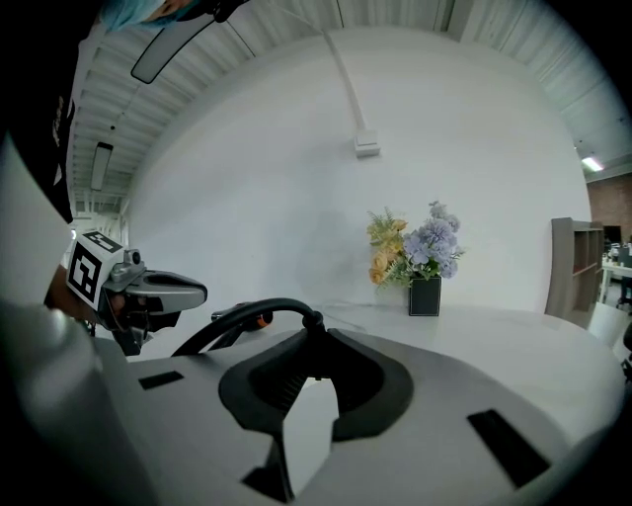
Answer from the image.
- From where this photo was taken, how far away is point (277, 156)?
A. 0.582 m B. 1.190 m
- A
- How much distance separates the camera from point (216, 167)?
A. 1.164 m B. 0.691 m
- B
- What is the distance between the camera and point (197, 226)?
A. 1.330 m B. 0.749 m
- B
